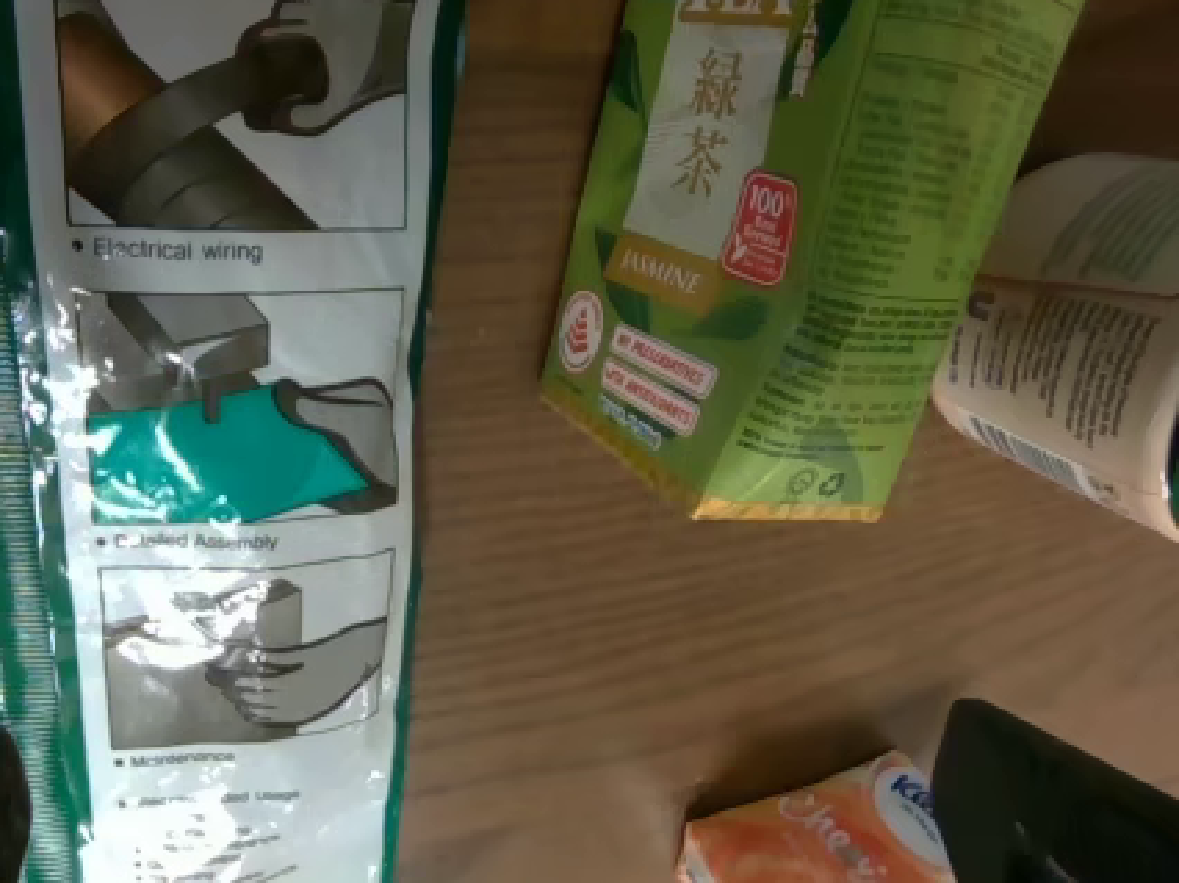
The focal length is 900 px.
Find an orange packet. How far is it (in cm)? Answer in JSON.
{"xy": [834, 870], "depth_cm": 23.3}
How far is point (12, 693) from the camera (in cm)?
15.5
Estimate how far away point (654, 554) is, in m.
0.205
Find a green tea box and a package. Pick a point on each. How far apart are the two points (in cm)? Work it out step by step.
Green tea box: pixel (801, 220), depth ≈ 12.0 cm
Package: pixel (1, 386), depth ≈ 13.3 cm
Offset in the image plane ≈ 11.6 cm
Depth offset = 13.3 - 12.0 = 1.3 cm
Distance = √(offset in the image plane² + depth offset²) = √(11.6² + 1.3²) = 11.7 cm
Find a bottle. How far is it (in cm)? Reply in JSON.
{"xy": [1136, 330], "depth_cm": 15.1}
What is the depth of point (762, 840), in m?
0.242
